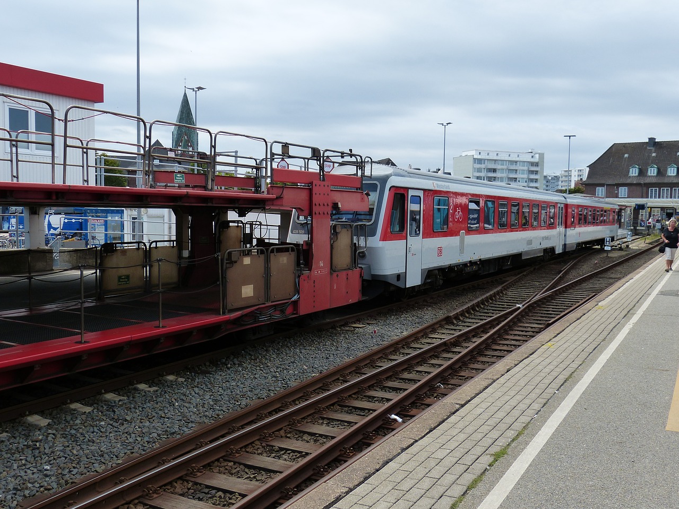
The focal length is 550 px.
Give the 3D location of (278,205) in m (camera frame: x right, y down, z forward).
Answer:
(-1.01, -0.81, 9.18)

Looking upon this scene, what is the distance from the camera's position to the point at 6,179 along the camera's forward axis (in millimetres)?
15182

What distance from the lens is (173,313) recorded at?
8.55 m

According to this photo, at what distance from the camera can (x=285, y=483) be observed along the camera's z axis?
16.2 feet

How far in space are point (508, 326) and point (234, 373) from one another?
243 inches

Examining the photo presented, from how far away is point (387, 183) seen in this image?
11859 millimetres

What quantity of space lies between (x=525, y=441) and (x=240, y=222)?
7.11m

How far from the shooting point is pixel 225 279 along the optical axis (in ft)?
26.7

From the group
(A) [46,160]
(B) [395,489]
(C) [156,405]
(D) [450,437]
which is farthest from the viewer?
(A) [46,160]

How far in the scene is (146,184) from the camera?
7330mm

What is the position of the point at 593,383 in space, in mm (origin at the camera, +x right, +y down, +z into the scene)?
(3114, 1580, 6772)

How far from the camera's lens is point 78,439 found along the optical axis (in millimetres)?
5742

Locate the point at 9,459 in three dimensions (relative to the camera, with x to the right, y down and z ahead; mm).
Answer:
(-3119, 1939, 5230)

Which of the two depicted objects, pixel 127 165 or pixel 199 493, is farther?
pixel 127 165

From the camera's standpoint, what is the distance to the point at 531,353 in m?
8.62

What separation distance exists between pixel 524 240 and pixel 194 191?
1503cm

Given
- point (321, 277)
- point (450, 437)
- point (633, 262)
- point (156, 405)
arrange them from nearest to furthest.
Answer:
point (450, 437)
point (156, 405)
point (321, 277)
point (633, 262)

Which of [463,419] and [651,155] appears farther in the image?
[651,155]

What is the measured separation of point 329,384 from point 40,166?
13725 millimetres

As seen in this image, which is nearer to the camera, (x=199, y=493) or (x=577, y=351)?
(x=199, y=493)

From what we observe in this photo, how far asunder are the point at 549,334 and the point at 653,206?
7470cm

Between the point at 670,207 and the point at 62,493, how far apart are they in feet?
270

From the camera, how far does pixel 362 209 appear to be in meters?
11.2
